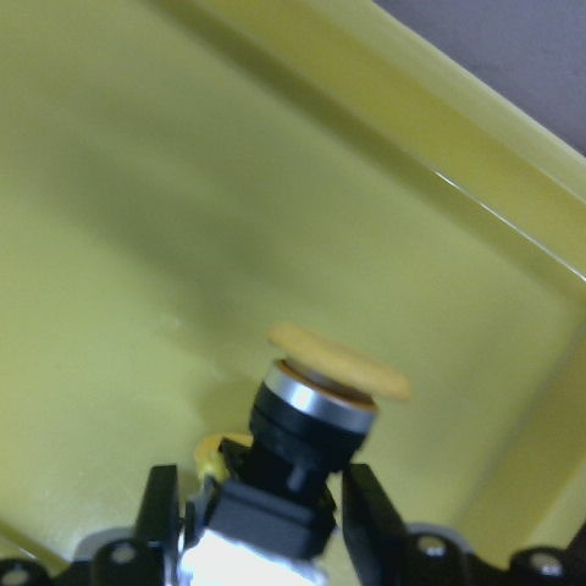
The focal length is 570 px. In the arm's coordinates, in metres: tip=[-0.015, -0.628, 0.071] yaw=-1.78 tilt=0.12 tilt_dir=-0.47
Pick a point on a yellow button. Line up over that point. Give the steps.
Yellow button: pixel (313, 421)
Going straight down, the gripper lands at: (259, 497)
Offset right in the picture: about 0.012 m
Offset up in the picture: about 0.026 m
Picture right, in the arm's axes = (cos(yaw), sin(yaw)) = (cos(-1.78), sin(-1.78)) = (-0.208, -0.978)
Picture up, in the arm's axes = (-sin(yaw), cos(yaw)) = (0.978, -0.208)
Move = offset right * picture right + offset up * picture up = 0.012 * (-0.208, -0.978) + 0.026 * (0.978, -0.208) = (0.023, -0.017) m
New position = tip + move = (-0.015, -0.628) + (0.023, -0.017) = (0.008, -0.645) m
Distance to move = sqrt(0.023^2 + (-0.017)^2) = 0.029 m
Lined up already (within 0.02 m)? 0.029 >= 0.02, so no
